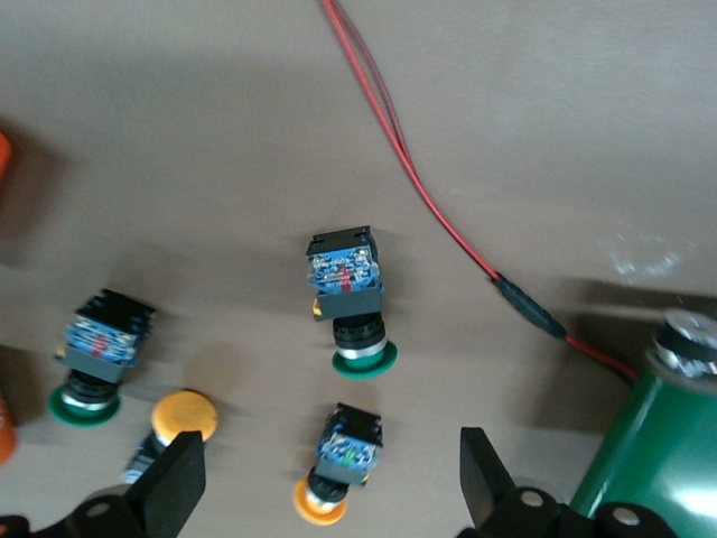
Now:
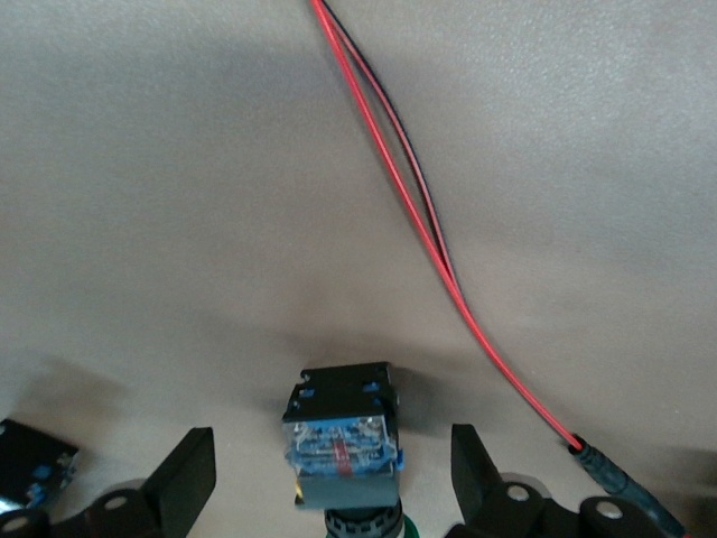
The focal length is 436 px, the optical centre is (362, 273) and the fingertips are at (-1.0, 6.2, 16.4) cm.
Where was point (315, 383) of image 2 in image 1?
[323, 238]
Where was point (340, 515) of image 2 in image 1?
[344, 324]
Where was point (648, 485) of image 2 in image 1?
[544, 305]
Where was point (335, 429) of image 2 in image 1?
[339, 257]
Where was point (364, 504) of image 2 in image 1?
[360, 312]
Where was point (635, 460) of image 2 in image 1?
[535, 287]
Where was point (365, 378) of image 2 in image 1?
[356, 232]
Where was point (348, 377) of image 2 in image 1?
[344, 233]
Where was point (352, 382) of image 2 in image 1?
[347, 235]
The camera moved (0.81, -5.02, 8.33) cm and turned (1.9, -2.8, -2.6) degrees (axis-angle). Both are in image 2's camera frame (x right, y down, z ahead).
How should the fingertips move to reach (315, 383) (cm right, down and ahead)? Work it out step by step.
Match in image 1: (323, 238)
Lens distortion: small
Without the rotation = (323, 238) rotated by (-1.9, 2.8, 2.6) degrees = (346, 251)
Shift in y = 251 - 383 = -132 px
Pixels from centre = 251 - 273 = -22 px
Depth = (focal length × move down - pixels from centre × move ahead) / shift = (436 × (-5.02) - (-22) × 8.33) / (-132) = (-2188.72 - (-183.26)) / (-132) = -2005.46 / (-132) = 15.2 cm
Right of the camera = (x - centre x) × depth / focal length = (315 - 362) × 15.2 / 436 = -1.6 cm
Down from the camera = (y - centre y) × depth / focal length = (383 - 273) × 15.2 / 436 = 3.8 cm
Offset = (right, down, depth) - fingertips = (-1.6, 3.8, 15.2) - (-1.0, 6.2, 16.4) = (-0.6, -2.4, -1.2) cm
Between the fingers? no
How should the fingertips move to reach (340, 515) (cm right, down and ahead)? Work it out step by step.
Match in image 1: (344, 324)
Lens distortion: small
Without the rotation = (344, 324) rotated by (-1.9, 2.8, 2.6) degrees = (363, 338)
Shift in y = 338 - 515 = -177 px
Pixels from centre = 338 - 273 = 65 px
Depth = (focal length × move down - pixels from centre × move ahead) / shift = (436 × (-5.02) - 65 × 8.33) / (-177) = (-2188.72 - 541.45) / (-177) = -2730.17 / (-177) = 15.4 cm
Right of the camera = (x - centre x) × depth / focal length = (340 - 362) × 15.4 / 436 = -0.8 cm
Down from the camera = (y - centre y) × depth / focal length = (515 - 273) × 15.4 / 436 = 8.5 cm
Offset = (right, down, depth) - fingertips = (-0.8, 8.5, 15.4) - (-1.0, 6.2, 16.4) = (0.2, 2.3, -1.0) cm
Between the fingers? no
